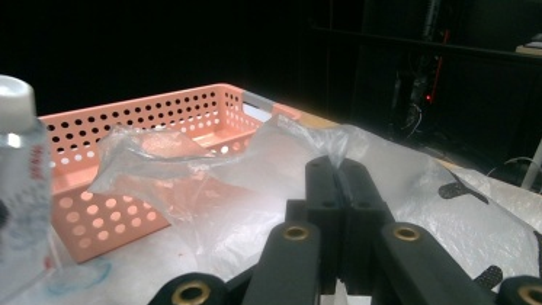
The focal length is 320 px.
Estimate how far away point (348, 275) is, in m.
0.080
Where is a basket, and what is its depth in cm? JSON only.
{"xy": [99, 221], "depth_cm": 28.6}
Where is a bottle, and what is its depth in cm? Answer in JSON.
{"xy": [23, 148], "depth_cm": 11.7}
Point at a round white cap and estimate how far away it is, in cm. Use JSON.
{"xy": [18, 109], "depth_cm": 11.1}
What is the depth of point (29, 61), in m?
0.766
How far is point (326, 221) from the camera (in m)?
0.079
